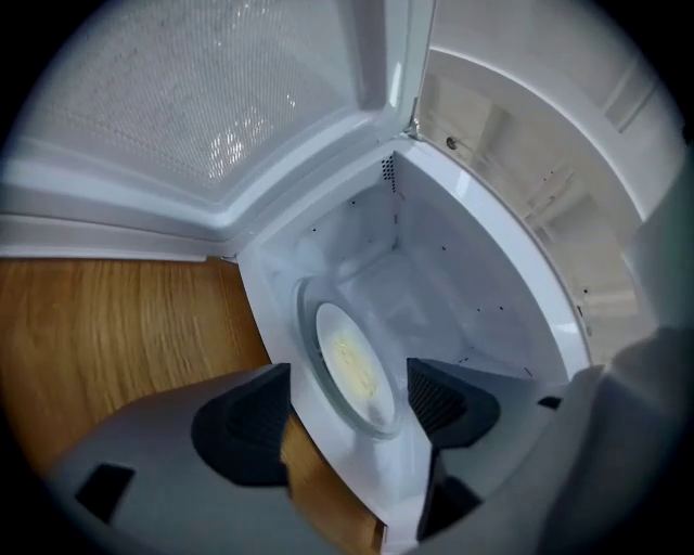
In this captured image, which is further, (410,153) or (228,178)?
(410,153)

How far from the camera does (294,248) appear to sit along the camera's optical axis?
7.67 inches

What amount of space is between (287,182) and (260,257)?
7.7 cm

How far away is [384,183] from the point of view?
0.17 meters

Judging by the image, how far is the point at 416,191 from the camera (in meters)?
0.15

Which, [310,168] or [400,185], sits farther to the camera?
[400,185]

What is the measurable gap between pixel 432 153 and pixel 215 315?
0.25 meters

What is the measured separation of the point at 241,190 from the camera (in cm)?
10.5

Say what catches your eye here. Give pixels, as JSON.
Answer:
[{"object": "glass tray", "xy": [306, 347]}]

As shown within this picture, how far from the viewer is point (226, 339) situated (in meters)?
0.12

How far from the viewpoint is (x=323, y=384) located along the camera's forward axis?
120 millimetres

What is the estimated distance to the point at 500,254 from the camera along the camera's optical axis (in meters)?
0.10

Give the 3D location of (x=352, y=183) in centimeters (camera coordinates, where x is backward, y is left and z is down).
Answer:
(-15.5, -0.4, -10.2)

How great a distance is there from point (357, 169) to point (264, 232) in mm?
112

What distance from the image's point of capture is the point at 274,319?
13.3cm

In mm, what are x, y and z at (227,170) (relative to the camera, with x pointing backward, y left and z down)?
(-84, 83, -76)

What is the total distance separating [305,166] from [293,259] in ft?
0.37
